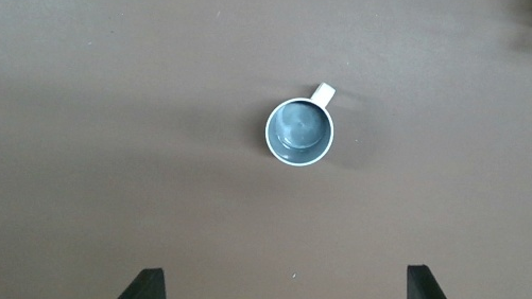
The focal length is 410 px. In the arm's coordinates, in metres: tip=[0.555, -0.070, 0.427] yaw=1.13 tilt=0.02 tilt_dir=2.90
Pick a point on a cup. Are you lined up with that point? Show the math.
Cup: at (298, 127)
Spot straight below the gripper: (305, 137)
Offset right in the picture ≈ -0.009 m
Offset up in the picture ≈ 0.014 m
Picture right, in the arm's axes = (cos(yaw), sin(yaw)) = (cos(1.13), sin(1.13)) = (0.427, 0.904)
Picture up, in the arm's axes = (-sin(yaw), cos(yaw)) = (-0.904, 0.427)
Move = offset right × picture right + offset up × picture up = -0.009 × (0.427, 0.904) + 0.014 × (-0.904, 0.427) = (-0.016, -0.002) m
Goal = tip + move = (0.555, -0.070) + (-0.016, -0.002) = (0.539, -0.072) m
Length of the move = √((-0.016)² + (-0.002)²) = 0.016 m
Lined up (within 0.02 m)? 0.016 < 0.02, so yes
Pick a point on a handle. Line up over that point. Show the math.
Handle: at (325, 90)
Spot straight below the gripper: (305, 137)
Offset right in the picture ≈ 0.028 m
Offset up in the picture ≈ 0.065 m
Picture right, in the arm's axes = (cos(yaw), sin(yaw)) = (cos(1.13), sin(1.13)) = (0.427, 0.904)
Picture up, in the arm's axes = (-sin(yaw), cos(yaw)) = (-0.904, 0.427)
Move = offset right × picture right + offset up × picture up = 0.028 × (0.427, 0.904) + 0.065 × (-0.904, 0.427) = (-0.047, 0.053) m
Goal = tip + move = (0.555, -0.070) + (-0.047, 0.053) = (0.508, -0.017) m
Length of the move = √((-0.047)² + 0.053²) = 0.071 m
Lined up before the move (within 0.02 m)? 0.071 ≥ 0.02, so no
